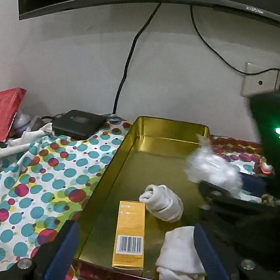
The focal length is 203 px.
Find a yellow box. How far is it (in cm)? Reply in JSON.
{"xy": [129, 233], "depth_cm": 20.1}
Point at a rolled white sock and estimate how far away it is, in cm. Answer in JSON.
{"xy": [162, 202], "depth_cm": 24.4}
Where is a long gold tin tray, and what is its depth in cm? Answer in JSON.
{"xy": [166, 128], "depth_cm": 43.5}
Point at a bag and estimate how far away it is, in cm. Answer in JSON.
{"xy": [212, 167], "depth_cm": 21.5}
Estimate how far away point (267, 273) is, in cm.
6.2
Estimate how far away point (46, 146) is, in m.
0.408
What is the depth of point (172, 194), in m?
0.265
